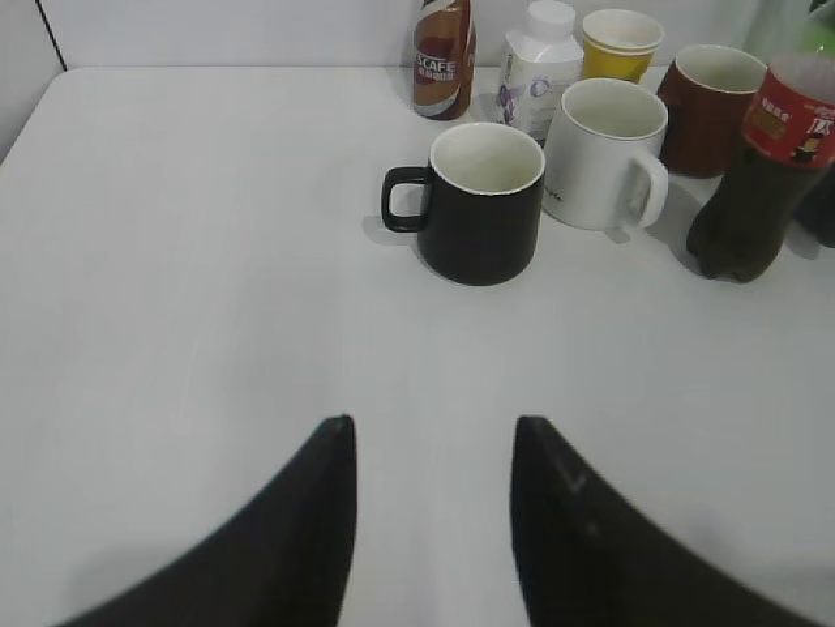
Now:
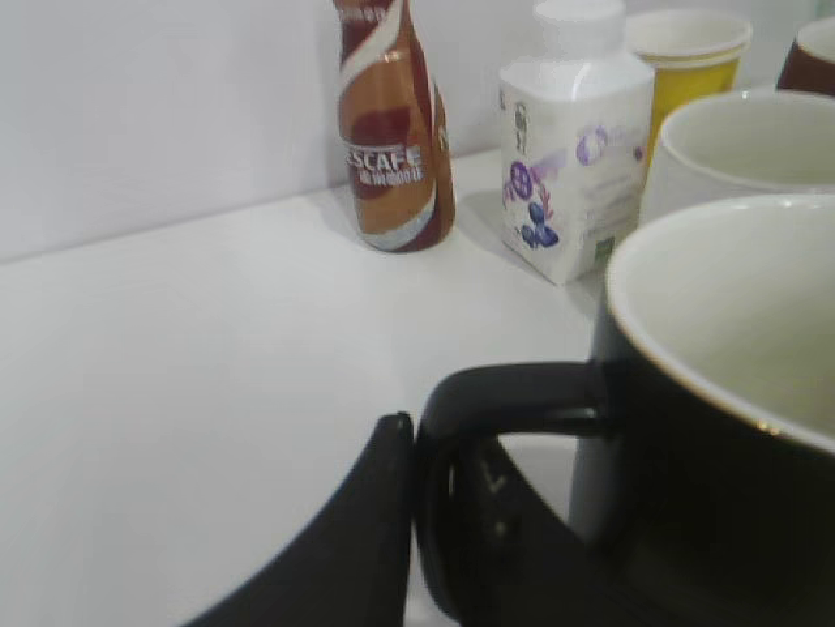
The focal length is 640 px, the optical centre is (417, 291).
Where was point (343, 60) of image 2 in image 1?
[425, 4]
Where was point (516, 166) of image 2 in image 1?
[503, 87]
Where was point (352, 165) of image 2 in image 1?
[416, 62]
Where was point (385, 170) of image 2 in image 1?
[433, 70]
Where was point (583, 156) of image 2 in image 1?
[534, 92]
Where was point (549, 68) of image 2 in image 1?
[528, 41]
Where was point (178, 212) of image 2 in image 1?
[308, 60]
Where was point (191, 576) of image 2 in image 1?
[306, 234]
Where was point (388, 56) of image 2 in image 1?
[449, 9]
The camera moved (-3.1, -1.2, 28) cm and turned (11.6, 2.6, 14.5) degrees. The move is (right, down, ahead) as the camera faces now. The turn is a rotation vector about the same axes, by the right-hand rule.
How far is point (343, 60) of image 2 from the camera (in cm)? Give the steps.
In image 1: (425, 4)
Lens distortion: small
With the camera's turn undone = (425, 4) rotated by (-11.6, -2.6, -14.5) degrees = (345, 157)
Shift in y = 157 - 60 = 97 px
Pixels from centre = 157 - 291 = -134 px
Depth = (focal length * move down - pixels from centre * move ahead) / shift = (640 * (-1.2) - (-134) * 28) / 97 = (-768 - (-3752)) / 97 = 2984 / 97 = 30.8 cm
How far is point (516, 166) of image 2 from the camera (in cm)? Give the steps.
In image 1: (503, 87)
Lens distortion: small
With the camera's turn undone = (503, 87) rotated by (-11.6, -2.6, -14.5) degrees = (435, 211)
Shift in x = 435 - 516 = -81 px
Pixels from centre = 435 - 417 = 18 px
Depth = (focal length * move right - pixels from centre * move ahead) / shift = (640 * (-3.1) - 18 * 28) / (-81) = (-1984 - 504) / (-81) = -2488 / (-81) = 30.7 cm
